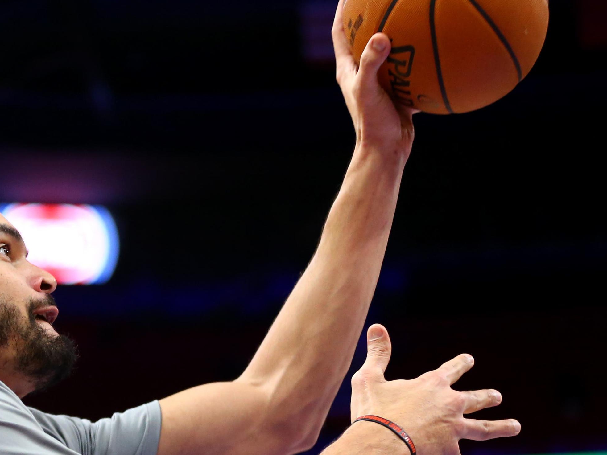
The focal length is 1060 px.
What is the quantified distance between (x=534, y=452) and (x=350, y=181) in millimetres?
10818

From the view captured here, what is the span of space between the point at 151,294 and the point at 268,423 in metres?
12.5

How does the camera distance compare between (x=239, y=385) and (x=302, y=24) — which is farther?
(x=302, y=24)

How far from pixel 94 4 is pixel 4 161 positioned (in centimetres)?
215

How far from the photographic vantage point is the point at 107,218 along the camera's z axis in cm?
1364

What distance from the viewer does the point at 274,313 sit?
14305 mm

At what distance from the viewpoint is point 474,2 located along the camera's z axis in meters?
2.34

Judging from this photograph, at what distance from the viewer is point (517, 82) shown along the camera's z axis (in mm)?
2475

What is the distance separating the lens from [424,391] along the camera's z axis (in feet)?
5.45

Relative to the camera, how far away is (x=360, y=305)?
2.12 meters

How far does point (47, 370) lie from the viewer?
1782mm

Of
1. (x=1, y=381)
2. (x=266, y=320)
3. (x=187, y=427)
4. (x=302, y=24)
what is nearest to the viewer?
(x=1, y=381)

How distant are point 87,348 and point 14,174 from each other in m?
2.84

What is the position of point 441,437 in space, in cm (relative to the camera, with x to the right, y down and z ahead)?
(21, 32, 161)

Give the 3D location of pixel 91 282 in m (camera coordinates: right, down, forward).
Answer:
(-2.68, 0.69, 13.25)

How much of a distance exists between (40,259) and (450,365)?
11611 millimetres

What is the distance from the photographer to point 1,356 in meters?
1.74

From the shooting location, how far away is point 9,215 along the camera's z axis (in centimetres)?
1272

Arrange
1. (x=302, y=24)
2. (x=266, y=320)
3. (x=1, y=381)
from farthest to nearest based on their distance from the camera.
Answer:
(x=266, y=320) → (x=302, y=24) → (x=1, y=381)

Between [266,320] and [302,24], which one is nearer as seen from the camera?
[302,24]

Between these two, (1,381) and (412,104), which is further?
(412,104)

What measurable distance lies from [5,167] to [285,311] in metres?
11.0

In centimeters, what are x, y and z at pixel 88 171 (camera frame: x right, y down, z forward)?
(-263, -69, 1282)
